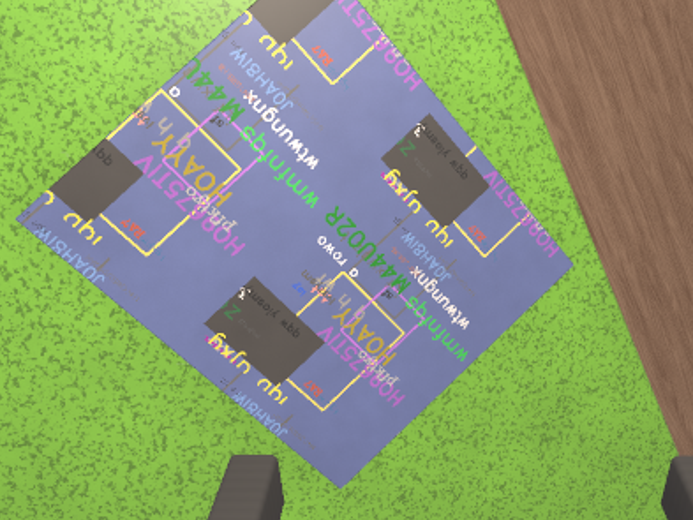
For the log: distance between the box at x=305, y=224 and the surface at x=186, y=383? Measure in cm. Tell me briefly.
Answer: Straight line: 13.2 cm.
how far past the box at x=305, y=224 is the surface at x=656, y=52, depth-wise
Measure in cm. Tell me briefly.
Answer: It's 66.7 cm deeper.
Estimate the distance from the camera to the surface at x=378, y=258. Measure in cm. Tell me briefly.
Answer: Somewhere near 39.0 cm.
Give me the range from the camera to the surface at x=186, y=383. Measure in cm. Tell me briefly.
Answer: I'd say 41.4 cm.
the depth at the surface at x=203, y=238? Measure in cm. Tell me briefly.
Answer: Close to 37.4 cm.
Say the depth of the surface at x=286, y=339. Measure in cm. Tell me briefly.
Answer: I'd estimate 39.5 cm.
